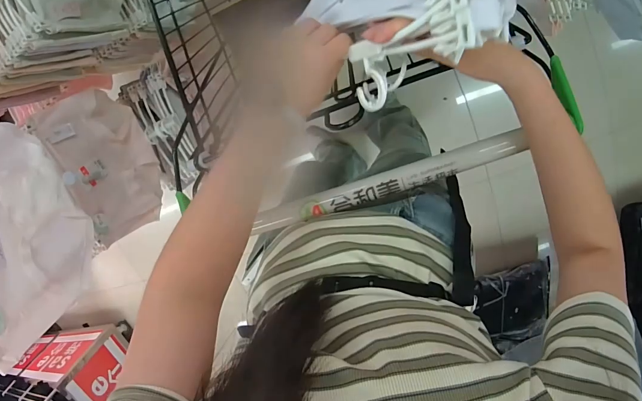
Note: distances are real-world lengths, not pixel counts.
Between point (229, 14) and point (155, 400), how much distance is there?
2.920 feet

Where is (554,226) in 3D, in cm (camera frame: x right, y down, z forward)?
(24.4, 2.6, 32.7)

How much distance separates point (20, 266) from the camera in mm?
344

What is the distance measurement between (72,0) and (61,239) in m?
0.454

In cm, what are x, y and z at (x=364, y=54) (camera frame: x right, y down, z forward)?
(4.6, -14.2, 34.1)

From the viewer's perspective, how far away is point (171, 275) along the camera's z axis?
12.60 inches

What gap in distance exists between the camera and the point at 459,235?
40.2 cm

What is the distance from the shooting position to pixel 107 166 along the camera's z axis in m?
0.674

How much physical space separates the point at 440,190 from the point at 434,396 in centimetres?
32.9

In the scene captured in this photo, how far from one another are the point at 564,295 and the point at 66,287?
1.956 ft

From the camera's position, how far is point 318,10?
0.411 meters

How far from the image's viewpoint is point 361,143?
132.7 cm

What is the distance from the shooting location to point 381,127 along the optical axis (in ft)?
3.711

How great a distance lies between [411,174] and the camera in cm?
39.9

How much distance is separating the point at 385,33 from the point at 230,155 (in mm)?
208

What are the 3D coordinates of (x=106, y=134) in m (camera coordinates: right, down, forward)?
(-0.454, -0.145, 0.688)

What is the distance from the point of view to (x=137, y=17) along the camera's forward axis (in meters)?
0.718
